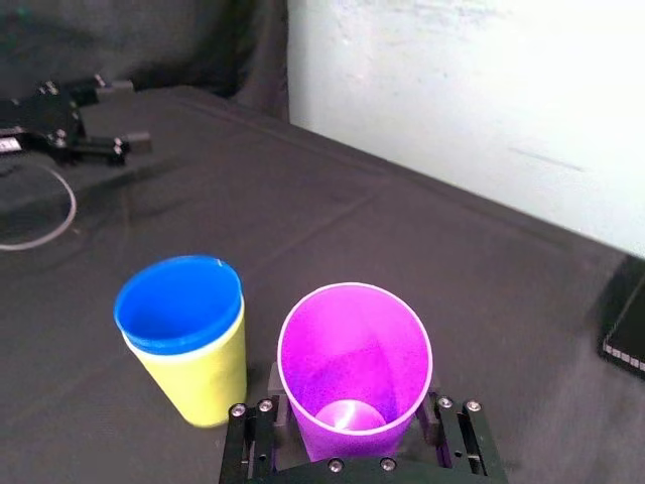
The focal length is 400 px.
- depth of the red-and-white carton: Not visible.
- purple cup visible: Yes.
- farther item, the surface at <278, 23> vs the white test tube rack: Not in this picture.
